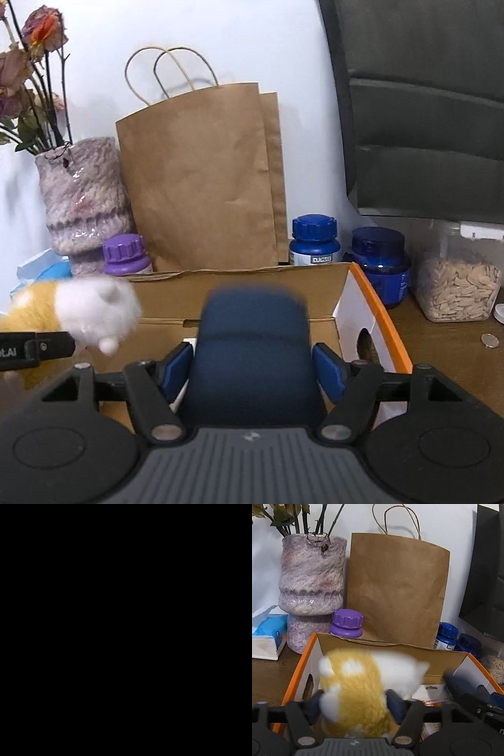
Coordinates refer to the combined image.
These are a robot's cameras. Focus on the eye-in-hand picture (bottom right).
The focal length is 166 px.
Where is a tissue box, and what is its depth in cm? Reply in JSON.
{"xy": [260, 636], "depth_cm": 27.7}
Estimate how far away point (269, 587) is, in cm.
38.3
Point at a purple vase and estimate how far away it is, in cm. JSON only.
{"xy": [312, 577], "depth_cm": 24.4}
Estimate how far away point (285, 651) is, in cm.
33.6
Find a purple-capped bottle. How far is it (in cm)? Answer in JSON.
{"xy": [347, 621], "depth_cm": 28.1}
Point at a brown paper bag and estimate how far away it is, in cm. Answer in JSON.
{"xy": [396, 592], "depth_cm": 28.8}
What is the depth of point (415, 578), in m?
0.270
